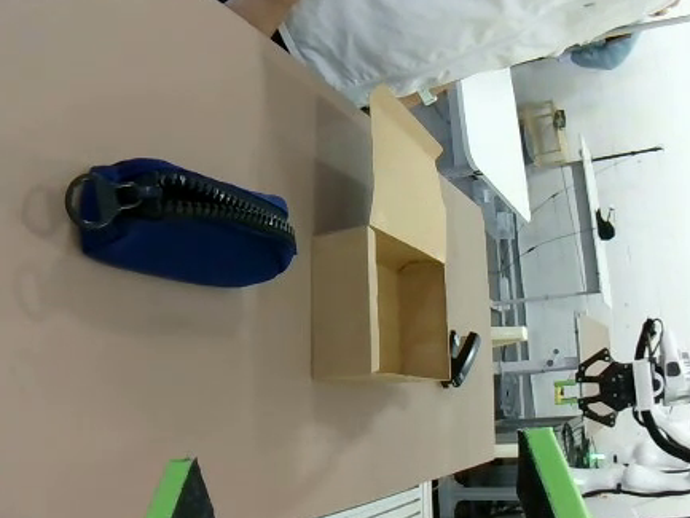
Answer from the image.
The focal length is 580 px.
### Report the depth value at point (x=169, y=209). No need to be exact.
422 mm.

### Report the depth value at the pouch at (x=185, y=225). No need to be exact.
453 mm.

### Report the depth value at point (x=684, y=70). No need to be exact.
4046 mm.

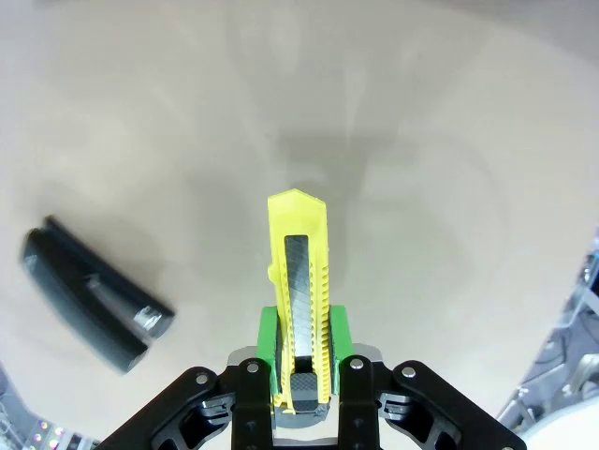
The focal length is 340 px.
### Report the depth value at the stapler at (x=94, y=304). No need to be exact.
183 mm.

### Report the depth value at the yellow utility knife at (x=301, y=272). No need to be exact.
127 mm.

### Report the depth value at point (x=255, y=369). No need to be exact.
103 mm.

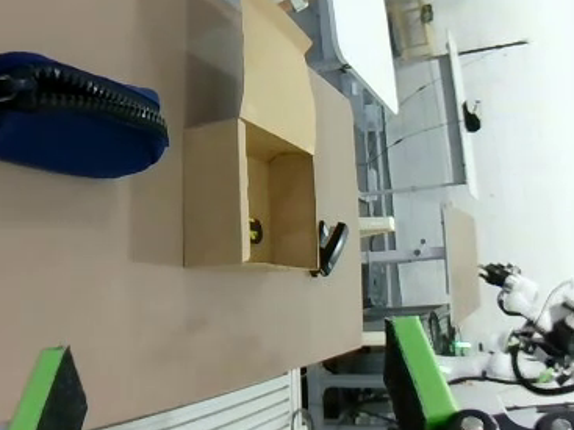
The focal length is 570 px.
### Report the depth value at the pouch at (x=58, y=116). No need to be exact.
425 mm.

### Report the depth value at point (x=211, y=330). No need to be exact.
744 mm.

### Report the depth value at point (x=2, y=185). No need to be exact.
456 mm.

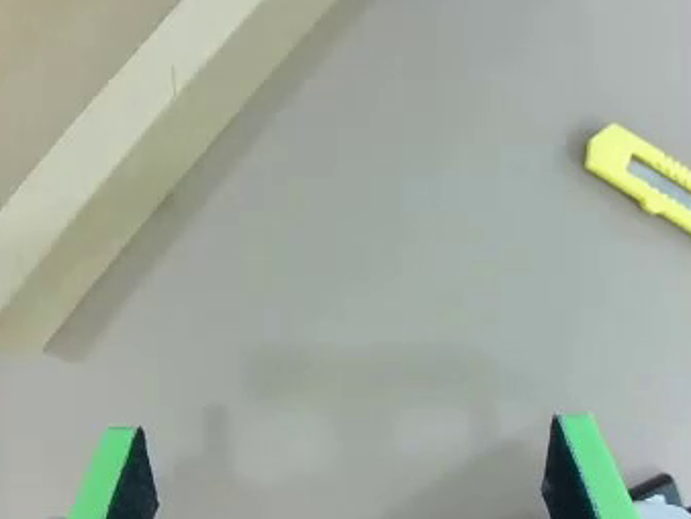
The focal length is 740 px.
### Report the depth value at point (x=469, y=166). No need to be exact.
281 mm.

### Report the depth value at point (x=221, y=121). No need to be exact.
255 mm.

### Report the depth value at point (x=266, y=184). No need to be exact.
268 mm.

